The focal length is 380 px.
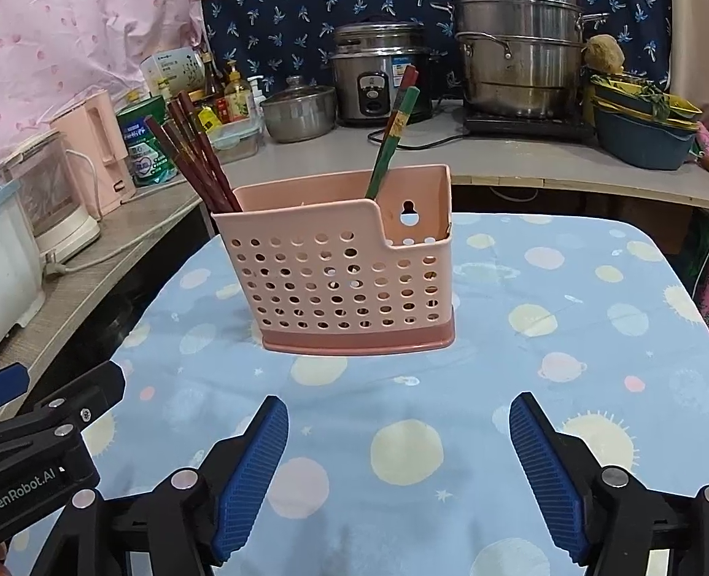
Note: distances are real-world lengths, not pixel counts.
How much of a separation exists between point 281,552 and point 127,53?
1.190m

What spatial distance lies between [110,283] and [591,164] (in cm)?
78.9

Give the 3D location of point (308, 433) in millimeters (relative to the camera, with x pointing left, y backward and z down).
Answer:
(38, -278, 112)

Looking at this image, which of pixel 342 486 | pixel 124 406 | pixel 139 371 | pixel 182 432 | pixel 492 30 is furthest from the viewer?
pixel 492 30

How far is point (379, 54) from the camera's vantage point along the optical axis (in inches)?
28.93

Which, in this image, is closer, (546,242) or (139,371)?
(139,371)

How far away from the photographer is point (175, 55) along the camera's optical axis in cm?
94.7

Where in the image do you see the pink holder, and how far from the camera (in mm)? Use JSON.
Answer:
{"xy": [342, 274], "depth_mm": 292}

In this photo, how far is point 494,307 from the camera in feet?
1.164

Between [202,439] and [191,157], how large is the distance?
225 millimetres

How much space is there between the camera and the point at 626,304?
31.9 centimetres

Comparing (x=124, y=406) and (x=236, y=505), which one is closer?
(x=236, y=505)

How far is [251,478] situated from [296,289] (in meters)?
0.233

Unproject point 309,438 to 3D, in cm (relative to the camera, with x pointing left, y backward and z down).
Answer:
(3.6, -27.4, 11.4)

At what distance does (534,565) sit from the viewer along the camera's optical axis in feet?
0.539

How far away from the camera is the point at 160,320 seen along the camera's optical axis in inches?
17.22

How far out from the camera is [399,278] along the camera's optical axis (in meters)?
0.290

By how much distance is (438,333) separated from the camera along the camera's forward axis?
323 millimetres
